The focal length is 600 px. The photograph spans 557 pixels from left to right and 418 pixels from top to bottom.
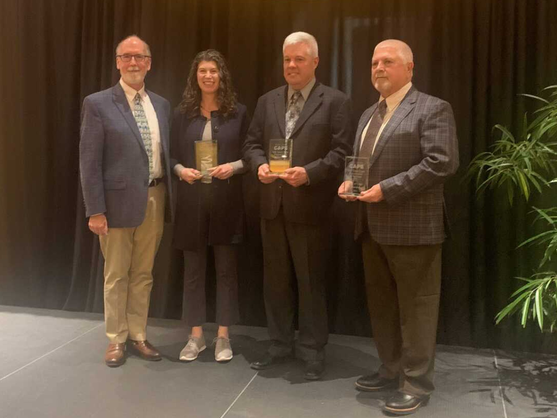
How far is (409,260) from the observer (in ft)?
8.20

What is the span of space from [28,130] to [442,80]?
8.39ft

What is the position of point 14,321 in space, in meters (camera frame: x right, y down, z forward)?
(-1.59, 0.67, 3.63)

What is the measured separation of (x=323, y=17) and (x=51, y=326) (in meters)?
2.37

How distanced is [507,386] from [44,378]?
83.4 inches

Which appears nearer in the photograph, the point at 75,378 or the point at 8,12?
the point at 75,378

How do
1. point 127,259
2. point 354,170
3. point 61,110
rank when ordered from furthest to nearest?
point 61,110 > point 127,259 > point 354,170

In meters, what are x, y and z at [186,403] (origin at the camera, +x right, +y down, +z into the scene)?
(-0.39, 0.82, 2.57)

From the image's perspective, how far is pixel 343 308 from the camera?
343 cm

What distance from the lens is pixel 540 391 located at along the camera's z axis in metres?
2.74

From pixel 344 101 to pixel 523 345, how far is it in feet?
5.22

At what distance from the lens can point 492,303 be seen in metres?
3.24

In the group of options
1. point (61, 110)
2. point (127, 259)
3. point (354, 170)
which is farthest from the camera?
point (61, 110)

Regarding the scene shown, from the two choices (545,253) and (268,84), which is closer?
(545,253)

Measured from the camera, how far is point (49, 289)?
388cm

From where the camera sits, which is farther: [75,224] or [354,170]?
[75,224]

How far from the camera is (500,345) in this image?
3.23 meters

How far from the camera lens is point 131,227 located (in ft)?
9.60

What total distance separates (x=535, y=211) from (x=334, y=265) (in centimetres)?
109

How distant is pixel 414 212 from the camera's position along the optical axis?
8.07ft

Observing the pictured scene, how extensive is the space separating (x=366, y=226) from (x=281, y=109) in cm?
68

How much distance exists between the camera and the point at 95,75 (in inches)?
145

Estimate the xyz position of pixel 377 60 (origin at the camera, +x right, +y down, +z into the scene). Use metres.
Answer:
(0.41, -0.62, 2.51)
